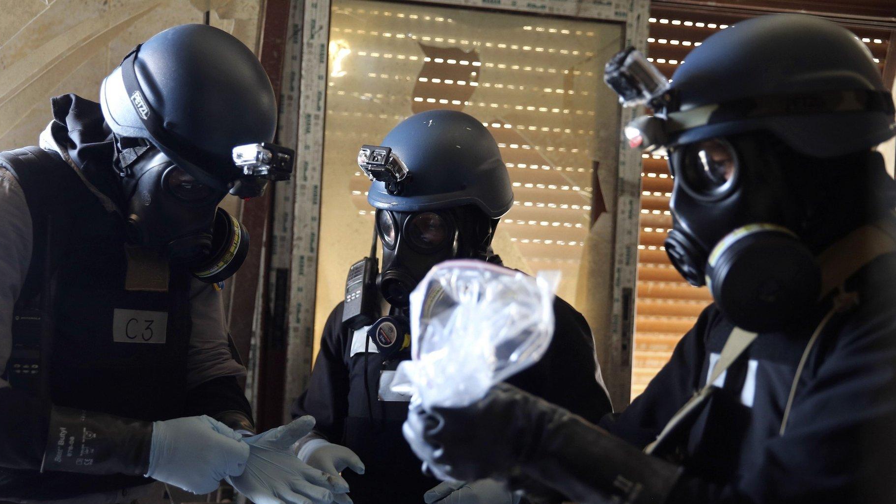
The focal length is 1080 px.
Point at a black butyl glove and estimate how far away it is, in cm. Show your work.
Position in the image: (544, 455)
Endpoints: (409, 412), (667, 493)
Size in the image = sqrt((667 - 409)^2 + (493 - 412)^2) = 270 px
True size: about 28.2 cm
Distance = focal length * true size / size in the image = 1080 * 28.2 / 270 = 112.8 cm
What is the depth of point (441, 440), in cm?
113.9
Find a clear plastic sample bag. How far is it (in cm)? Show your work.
Position in the image: (474, 330)
Endpoints: (397, 390), (558, 272)
Size in the image = sqrt((558 - 397)^2 + (390 - 272)^2) = 200 px
True size: about 21.7 cm
Distance = focal length * true size / size in the image = 1080 * 21.7 / 200 = 117.2 cm
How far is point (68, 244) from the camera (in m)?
1.687
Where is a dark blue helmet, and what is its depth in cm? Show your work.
Position in the image: (781, 87)
Endpoints: (671, 83), (890, 94)
Size in the image = sqrt((890 - 671)^2 + (94 - 83)^2) = 219 px
True size: about 24.7 cm
Distance = focal length * true size / size in the image = 1080 * 24.7 / 219 = 121.8 cm
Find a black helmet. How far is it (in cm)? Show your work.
Position in the image: (192, 101)
Endpoints: (112, 72), (273, 129)
Size in the image = sqrt((273 - 112)^2 + (129 - 72)^2) = 171 px
True size: about 27.7 cm
Distance = focal length * true size / size in the image = 1080 * 27.7 / 171 = 174.9 cm
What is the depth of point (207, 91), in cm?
175.0
